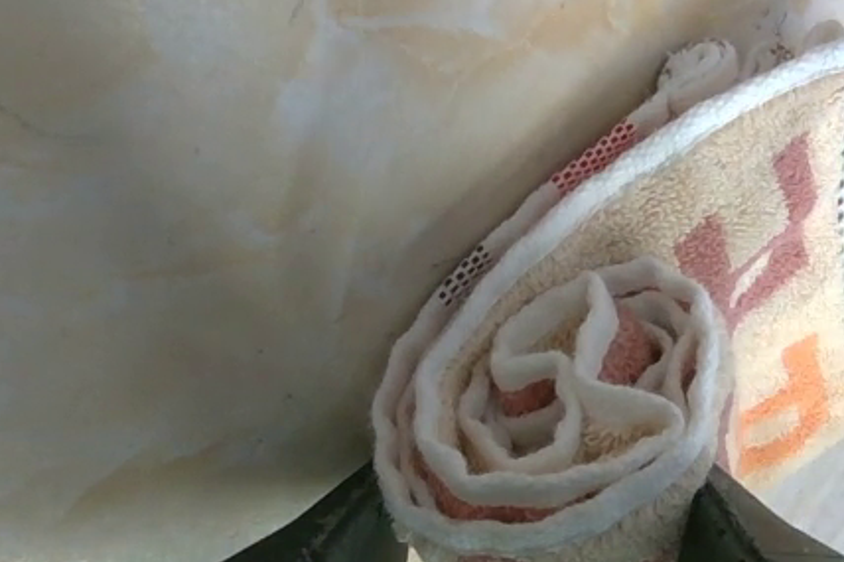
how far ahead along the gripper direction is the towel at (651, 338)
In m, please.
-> 0.007 m.
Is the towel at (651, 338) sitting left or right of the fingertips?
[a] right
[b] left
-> a
